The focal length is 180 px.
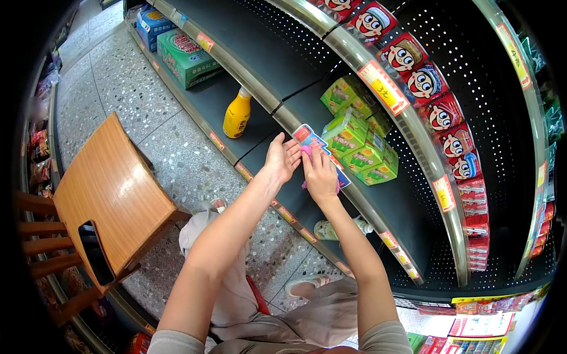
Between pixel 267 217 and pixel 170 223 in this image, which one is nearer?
pixel 170 223

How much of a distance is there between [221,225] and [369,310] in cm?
30.1

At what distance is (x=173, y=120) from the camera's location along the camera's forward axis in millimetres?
766

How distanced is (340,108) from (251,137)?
0.41m

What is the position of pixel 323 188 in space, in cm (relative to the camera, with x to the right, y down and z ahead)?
(7.3, 2.0, 41.9)

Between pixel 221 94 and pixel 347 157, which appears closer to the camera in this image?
pixel 347 157

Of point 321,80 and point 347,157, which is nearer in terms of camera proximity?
point 347,157

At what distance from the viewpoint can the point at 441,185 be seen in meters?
0.27

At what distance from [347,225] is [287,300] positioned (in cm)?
68.3

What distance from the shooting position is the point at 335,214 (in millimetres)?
419

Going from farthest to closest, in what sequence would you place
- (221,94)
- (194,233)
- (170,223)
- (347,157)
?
(221,94) > (170,223) > (347,157) > (194,233)

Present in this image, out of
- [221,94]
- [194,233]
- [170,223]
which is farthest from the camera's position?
[221,94]

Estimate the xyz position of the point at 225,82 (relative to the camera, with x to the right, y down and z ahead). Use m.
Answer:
(-0.326, -0.476, 0.758)

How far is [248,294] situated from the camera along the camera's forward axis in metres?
0.39

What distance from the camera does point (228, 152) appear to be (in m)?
0.72

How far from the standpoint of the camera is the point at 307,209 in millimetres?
805

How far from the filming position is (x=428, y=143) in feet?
0.83

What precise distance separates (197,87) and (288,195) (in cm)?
68.4

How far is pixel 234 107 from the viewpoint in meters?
0.57

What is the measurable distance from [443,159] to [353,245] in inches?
10.94

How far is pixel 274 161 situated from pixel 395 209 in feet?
1.49

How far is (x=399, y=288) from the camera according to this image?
66.9 centimetres

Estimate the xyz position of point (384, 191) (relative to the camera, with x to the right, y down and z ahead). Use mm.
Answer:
(295, 36, 522)
